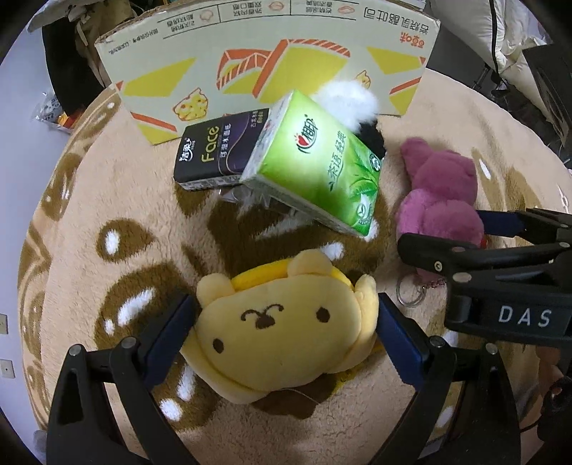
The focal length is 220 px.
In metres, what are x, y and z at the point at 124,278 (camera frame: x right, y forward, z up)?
(-0.110, 0.123, -0.031)

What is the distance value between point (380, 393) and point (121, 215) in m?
0.22

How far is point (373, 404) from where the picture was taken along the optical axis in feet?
0.33

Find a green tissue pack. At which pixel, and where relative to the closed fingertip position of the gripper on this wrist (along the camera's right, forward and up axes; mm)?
(318, 165), offset (17, -35, 66)

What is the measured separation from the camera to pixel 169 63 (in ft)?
0.31

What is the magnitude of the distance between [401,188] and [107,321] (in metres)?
0.24

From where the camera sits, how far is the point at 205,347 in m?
0.09

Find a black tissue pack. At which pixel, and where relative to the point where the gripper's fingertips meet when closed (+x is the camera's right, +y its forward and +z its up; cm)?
(218, 154), offset (-3.8, -1.0, 8.1)

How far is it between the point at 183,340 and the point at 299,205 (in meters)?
0.09

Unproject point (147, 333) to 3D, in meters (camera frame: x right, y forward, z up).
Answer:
(-0.053, 0.068, -0.039)

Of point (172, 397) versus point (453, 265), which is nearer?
point (453, 265)

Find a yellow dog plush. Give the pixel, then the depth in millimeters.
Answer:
(286, 329), 86 millimeters

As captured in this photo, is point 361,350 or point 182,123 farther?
point 182,123

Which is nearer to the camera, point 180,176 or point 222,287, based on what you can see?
point 222,287

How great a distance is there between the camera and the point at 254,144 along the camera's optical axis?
11.6 centimetres

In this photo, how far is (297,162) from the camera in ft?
0.30

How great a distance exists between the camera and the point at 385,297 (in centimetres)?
10.0

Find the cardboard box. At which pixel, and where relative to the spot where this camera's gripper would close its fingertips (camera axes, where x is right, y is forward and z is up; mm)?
(272,47), offset (-6, -28, 152)

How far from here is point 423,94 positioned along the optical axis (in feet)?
0.65

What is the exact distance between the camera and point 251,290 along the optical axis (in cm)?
9.8

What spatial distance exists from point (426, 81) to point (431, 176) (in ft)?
0.80
